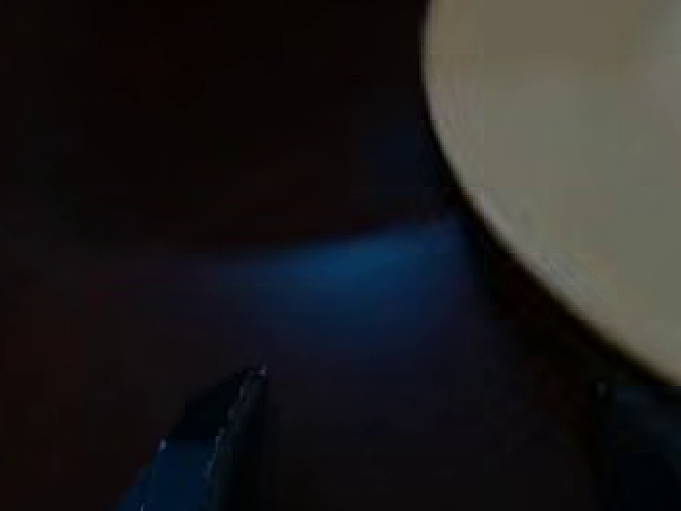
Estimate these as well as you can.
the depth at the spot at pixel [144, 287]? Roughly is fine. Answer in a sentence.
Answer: The spot at pixel [144, 287] lies at roughly 155 millimetres from the camera.
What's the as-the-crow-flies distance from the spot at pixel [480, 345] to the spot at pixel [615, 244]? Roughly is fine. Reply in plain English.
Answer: Straight-line distance, the spot at pixel [480, 345] to the spot at pixel [615, 244]: 27 millimetres.
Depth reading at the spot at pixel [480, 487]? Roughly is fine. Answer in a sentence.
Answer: Along the camera's viewing axis, the spot at pixel [480, 487] is 117 millimetres out.
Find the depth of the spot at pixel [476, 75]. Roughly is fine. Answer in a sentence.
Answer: The spot at pixel [476, 75] lies at roughly 142 millimetres from the camera.
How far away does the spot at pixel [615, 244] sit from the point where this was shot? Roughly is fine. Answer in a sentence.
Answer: Seen from the camera, the spot at pixel [615, 244] lies at a depth of 119 millimetres.
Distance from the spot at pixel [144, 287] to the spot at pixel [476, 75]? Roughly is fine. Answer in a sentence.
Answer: The straight-line distance between the spot at pixel [476, 75] and the spot at pixel [144, 287] is 70 millimetres.
